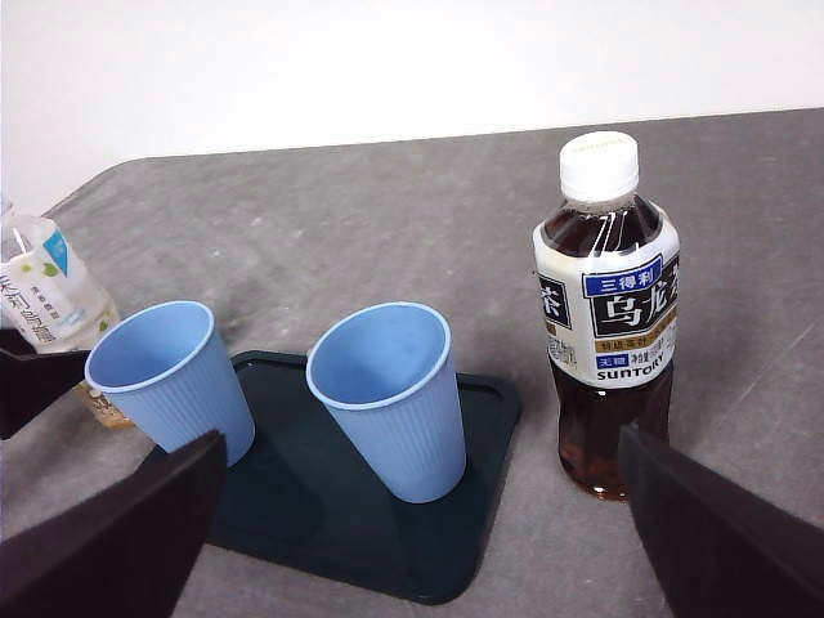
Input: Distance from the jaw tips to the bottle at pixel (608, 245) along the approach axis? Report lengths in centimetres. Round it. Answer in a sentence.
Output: Depth-wise, along the approach, the bottle at pixel (608, 245) lies in front of the fingers by 12 cm.
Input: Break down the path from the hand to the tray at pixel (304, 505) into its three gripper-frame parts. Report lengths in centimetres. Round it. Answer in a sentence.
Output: For the tool tip to get to the tray, move it 8 cm left, 19 cm down and 20 cm forward.
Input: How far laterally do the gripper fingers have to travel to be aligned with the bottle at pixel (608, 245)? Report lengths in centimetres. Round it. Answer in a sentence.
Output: The left/right displacement of the bottle at pixel (608, 245) relative to the tool tip is 7 cm right.
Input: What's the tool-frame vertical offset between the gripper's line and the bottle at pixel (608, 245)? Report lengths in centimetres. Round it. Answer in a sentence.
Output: Looking through the wrist camera, the vertical separation between the gripper's forward line and the bottle at pixel (608, 245) is 1 cm up.
